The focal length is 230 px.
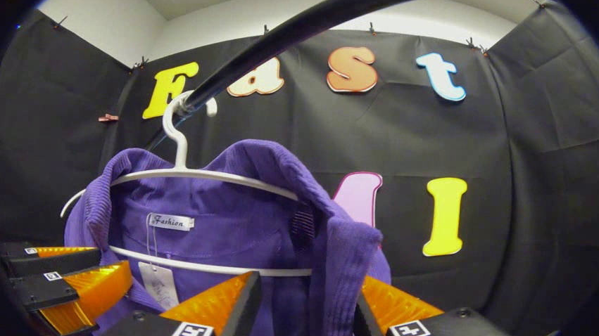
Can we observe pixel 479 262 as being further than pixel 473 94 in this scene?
No

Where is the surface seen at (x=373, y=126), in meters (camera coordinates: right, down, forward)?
(0.238, -0.154, 0.690)

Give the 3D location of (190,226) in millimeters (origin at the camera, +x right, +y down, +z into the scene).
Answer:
(-101, 61, 185)

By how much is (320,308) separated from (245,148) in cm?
15.5

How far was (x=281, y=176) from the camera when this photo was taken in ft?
0.557

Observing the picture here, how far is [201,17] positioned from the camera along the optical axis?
1330 mm

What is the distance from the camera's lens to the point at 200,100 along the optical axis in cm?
17.0

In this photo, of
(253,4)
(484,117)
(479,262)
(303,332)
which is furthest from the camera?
(253,4)

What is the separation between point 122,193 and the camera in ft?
0.623

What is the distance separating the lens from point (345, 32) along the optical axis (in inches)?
33.31

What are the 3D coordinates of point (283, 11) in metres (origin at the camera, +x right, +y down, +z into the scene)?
(-0.117, -1.284, 1.254)

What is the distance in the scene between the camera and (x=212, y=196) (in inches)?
7.60

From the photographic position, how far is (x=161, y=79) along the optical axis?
863 millimetres

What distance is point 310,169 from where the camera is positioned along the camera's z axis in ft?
2.184

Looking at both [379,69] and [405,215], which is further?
[379,69]

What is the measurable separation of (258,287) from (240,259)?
0.053 metres

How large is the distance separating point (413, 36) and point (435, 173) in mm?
789

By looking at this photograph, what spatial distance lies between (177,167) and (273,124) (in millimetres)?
578

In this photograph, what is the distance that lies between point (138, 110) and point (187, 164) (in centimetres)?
47.5

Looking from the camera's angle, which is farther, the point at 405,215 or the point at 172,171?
the point at 405,215

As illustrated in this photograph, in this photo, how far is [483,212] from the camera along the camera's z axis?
54.8 centimetres

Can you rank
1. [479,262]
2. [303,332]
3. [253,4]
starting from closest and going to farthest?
[303,332] → [479,262] → [253,4]

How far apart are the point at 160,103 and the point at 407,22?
1391 millimetres
